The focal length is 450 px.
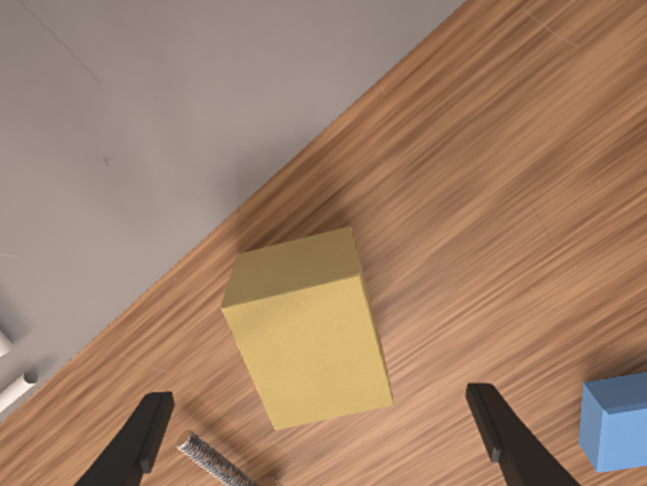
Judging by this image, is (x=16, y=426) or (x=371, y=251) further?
(x=16, y=426)

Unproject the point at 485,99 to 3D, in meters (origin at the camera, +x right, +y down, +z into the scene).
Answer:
(0.047, -0.042, 0.131)

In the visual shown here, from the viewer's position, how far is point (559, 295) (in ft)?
0.53

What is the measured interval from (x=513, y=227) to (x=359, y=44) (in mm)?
77

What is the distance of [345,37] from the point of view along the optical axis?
0.404 ft

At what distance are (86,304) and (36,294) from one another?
16 mm

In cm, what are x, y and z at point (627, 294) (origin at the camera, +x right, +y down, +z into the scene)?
(11.0, 1.9, 16.2)

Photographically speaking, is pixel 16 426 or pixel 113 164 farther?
pixel 16 426

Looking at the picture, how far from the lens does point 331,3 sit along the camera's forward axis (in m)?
0.12

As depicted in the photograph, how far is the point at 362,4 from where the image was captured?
0.12 meters

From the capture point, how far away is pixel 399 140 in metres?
0.14

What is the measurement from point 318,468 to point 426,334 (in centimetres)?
8.3

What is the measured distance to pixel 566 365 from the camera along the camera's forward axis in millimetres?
176

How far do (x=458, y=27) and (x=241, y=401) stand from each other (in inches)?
5.96

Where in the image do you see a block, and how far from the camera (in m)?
(308, 329), 0.127 m

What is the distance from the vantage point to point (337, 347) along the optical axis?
0.13 metres

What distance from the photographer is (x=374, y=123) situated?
0.13 metres
